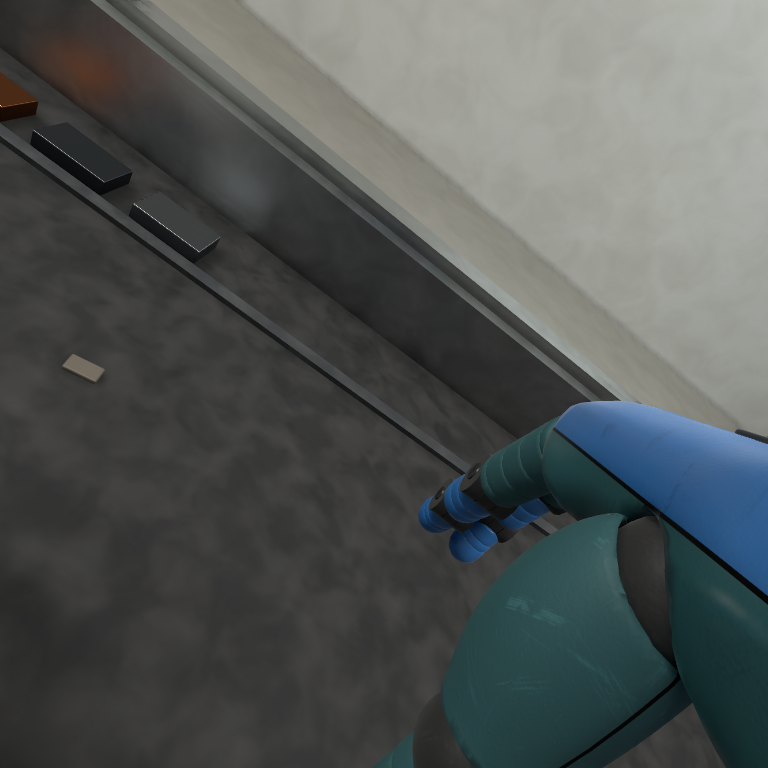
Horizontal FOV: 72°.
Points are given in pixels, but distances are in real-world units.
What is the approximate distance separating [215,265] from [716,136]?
15.054 feet

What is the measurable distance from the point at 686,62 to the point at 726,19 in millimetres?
308

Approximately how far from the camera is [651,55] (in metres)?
3.793

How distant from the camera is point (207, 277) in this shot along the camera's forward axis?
68.7cm

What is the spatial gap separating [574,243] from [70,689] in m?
4.923

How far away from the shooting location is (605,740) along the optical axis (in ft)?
0.244

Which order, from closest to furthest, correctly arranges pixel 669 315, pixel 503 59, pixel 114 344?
pixel 114 344, pixel 503 59, pixel 669 315

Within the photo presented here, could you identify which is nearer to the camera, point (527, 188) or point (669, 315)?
point (527, 188)

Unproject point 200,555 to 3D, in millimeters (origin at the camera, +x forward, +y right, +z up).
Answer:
(469, -164, -153)

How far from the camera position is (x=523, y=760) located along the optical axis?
3.08 inches

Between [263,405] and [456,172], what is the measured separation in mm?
4422

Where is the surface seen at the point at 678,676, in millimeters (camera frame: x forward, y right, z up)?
(71, 40, -39)

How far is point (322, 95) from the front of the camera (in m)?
4.031

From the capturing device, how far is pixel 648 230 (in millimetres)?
4457

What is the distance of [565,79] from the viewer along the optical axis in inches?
157.26

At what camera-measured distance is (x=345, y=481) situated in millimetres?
622

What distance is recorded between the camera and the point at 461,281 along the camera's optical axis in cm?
80.5

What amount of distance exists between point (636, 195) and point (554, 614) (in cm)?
498.2

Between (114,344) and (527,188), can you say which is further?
(527,188)

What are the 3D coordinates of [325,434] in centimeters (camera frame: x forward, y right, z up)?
(65.0, -7.2, -6.3)

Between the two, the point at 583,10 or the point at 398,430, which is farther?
the point at 583,10

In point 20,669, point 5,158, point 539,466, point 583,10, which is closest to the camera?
point 539,466

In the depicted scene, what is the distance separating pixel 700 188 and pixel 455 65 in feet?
7.150
